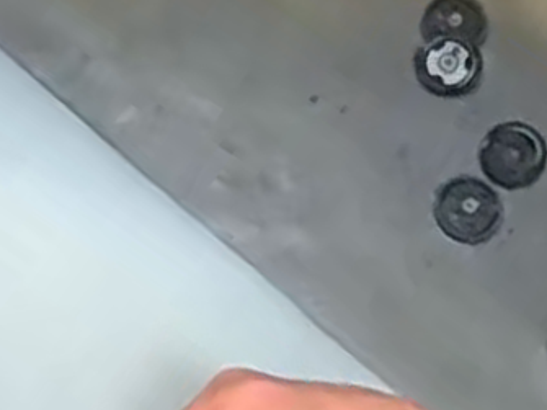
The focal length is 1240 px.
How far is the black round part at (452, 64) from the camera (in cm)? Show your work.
Opposite edges: (413, 65), (483, 65)
Physical size ≈ 2.2 cm
Size in the image = 483 − 413 = 70 px
Distance from the camera = focal length × physical size ÷ size in the image = 1240 × 2.2 ÷ 70 = 39.0 cm
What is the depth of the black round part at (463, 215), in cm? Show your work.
Opposite edges: (468, 175), (468, 246)
Physical size ≈ 2.2 cm
Size in the image = 246 − 175 = 71 px
Distance from the camera = focal length × physical size ÷ size in the image = 1240 × 2.2 ÷ 71 = 38.4 cm
